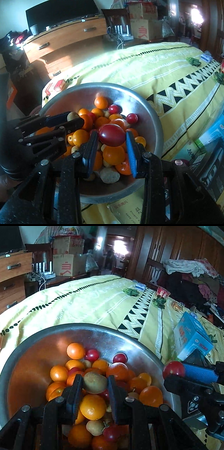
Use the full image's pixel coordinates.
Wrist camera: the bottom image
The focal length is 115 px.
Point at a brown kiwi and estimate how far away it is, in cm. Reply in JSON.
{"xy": [94, 382], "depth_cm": 10.9}
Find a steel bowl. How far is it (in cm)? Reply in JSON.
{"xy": [36, 355], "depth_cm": 17.9}
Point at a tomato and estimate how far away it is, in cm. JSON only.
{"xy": [173, 369], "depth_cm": 9.6}
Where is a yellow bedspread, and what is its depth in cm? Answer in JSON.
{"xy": [96, 305], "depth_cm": 48.0}
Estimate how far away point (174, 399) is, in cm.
16.0
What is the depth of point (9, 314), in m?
0.321
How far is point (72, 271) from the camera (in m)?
1.247
